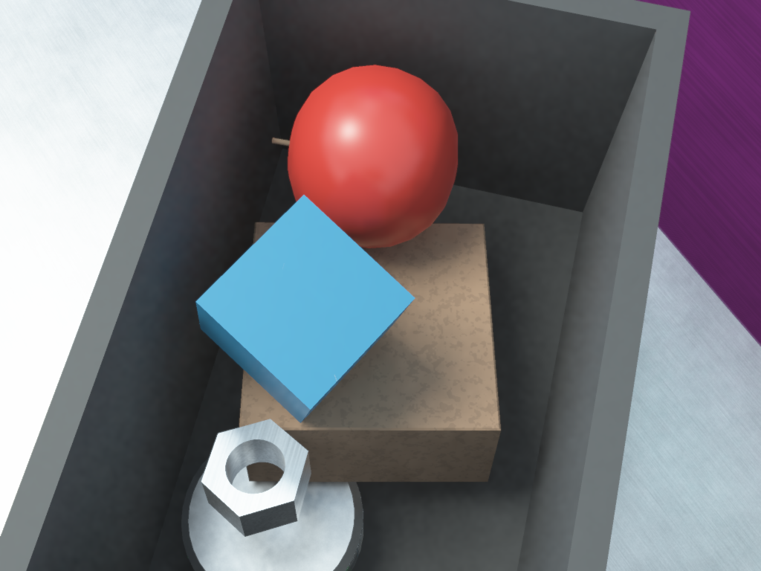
Q: Has the point at [32, 505] got more than 61 centimeters of space between it and the camera? Format: JSON
A: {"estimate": false}
Q: Work out whether the point at [276, 123] or the cube @ [301, 308] is the more distant one. Format: JSON
A: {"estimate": "point at [276, 123]"}
Q: Give me the depth of the nut @ [245, 453]. (in cm) Format: JSON
A: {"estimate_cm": 43.7}
